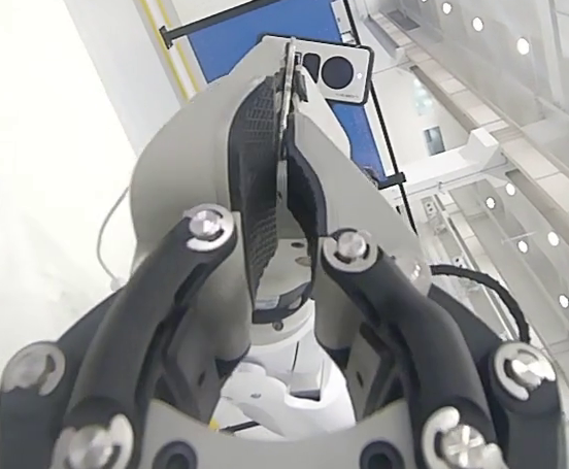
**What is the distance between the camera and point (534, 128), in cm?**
648.3 cm, roughly.

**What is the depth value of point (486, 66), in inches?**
Estimated at 280.4 in.

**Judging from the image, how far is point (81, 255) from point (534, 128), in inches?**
Close to 281.7 in.

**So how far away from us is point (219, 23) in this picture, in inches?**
About 112.9 in from the camera.

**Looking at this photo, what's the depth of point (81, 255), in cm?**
45.9 cm, roughly.

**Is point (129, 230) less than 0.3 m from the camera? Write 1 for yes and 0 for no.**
0

